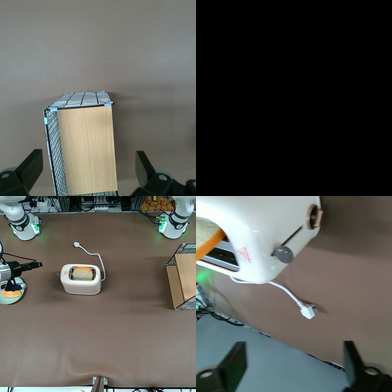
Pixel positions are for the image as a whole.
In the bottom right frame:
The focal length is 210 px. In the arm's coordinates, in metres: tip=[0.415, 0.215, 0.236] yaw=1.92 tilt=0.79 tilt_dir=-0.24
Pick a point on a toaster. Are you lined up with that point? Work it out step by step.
Toaster: at (259, 209)
Where the gripper would land, going straight down: (380, 209)
Gap right in the picture ≈ -0.115 m
Gap up in the picture ≈ 0.034 m
Picture right, in the arm's axes = (cos(yaw), sin(yaw)) = (cos(1.92), sin(1.92)) = (-0.342, 0.940)
Picture up, in the arm's axes = (-sin(yaw), cos(yaw)) = (-0.940, -0.342)
Move = gap right × picture right + gap up × picture up = -0.115 × (-0.342, 0.940) + 0.034 × (-0.940, -0.342) = (0.007, -0.120) m
New position = tip + move = (0.415, 0.215) + (0.007, -0.120) = (0.422, 0.095) m
Distance to move = √(0.007² + (-0.120)²) = 0.120 m
Lined up (within 0.02 m)? 0.120 ≥ 0.02, so no
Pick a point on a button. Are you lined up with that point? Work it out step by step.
Button: at (282, 254)
Where the gripper would land, going straight down: (380, 209)
Gap right in the picture ≈ -0.078 m
Gap up in the picture ≈ -0.011 m
Picture right, in the arm's axes = (cos(yaw), sin(yaw)) = (cos(1.92), sin(1.92)) = (-0.342, 0.940)
Picture up, in the arm's axes = (-sin(yaw), cos(yaw)) = (-0.940, -0.342)
Move = gap right × picture right + gap up × picture up = -0.078 × (-0.342, 0.940) + (-0.011) × (-0.940, -0.342) = (0.037, -0.070) m
New position = tip + move = (0.415, 0.215) + (0.037, -0.070) = (0.452, 0.145) m
Distance to move = √(0.037² + (-0.070)²) = 0.079 m
Lined up (within 0.02 m)? 0.079 ≥ 0.02, so no
